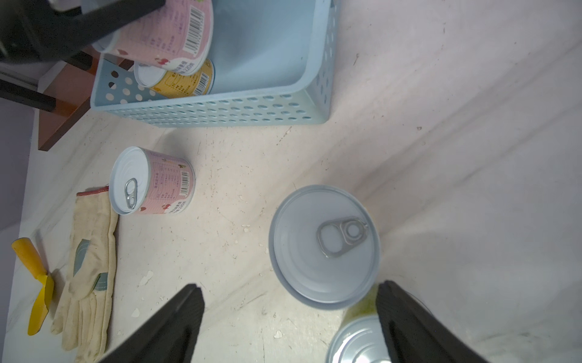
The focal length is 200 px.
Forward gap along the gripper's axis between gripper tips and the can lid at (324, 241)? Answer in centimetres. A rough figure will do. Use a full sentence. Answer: Along where the gripper points, the separation between its tips and the can lid at (324, 241) is 4 centimetres.
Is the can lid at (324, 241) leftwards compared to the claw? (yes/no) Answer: no
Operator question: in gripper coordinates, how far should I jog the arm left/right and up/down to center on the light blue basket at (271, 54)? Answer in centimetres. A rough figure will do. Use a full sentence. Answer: To line the gripper up with the light blue basket at (271, 54) in its own frame, it should move 2 centimetres left and 10 centimetres up.
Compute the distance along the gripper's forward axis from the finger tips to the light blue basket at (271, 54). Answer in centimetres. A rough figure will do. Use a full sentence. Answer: Counting only the direction the gripper points, the light blue basket at (271, 54) is ahead of the jaw tips by 23 centimetres.
